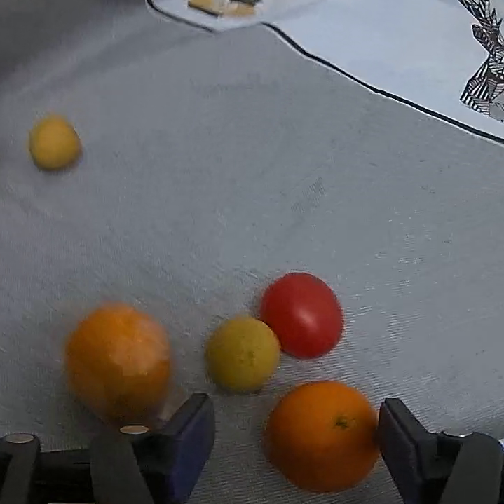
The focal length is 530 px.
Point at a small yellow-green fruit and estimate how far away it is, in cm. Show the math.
Position in the image: (242, 352)
Endpoints: (242, 315), (242, 393)
Size in the image = 393 - 315 = 78 px
Physical size ≈ 2.9 cm
Distance = focal length × physical size / size in the image = 530 × 2.9 / 78 = 19.7 cm
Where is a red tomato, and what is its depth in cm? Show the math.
Position in the image: (303, 314)
Endpoints: (277, 279), (330, 351)
Size in the image = √((330 - 277)² + (351 - 279)²) = 89 px
Physical size ≈ 3.5 cm
Distance = focal length × physical size / size in the image = 530 × 3.5 / 89 = 20.8 cm
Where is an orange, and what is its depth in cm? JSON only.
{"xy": [321, 435], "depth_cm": 14.0}
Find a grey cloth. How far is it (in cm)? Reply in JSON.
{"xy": [442, 270], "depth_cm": 25.0}
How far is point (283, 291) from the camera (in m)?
0.202
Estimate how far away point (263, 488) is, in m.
0.175
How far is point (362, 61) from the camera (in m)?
0.354
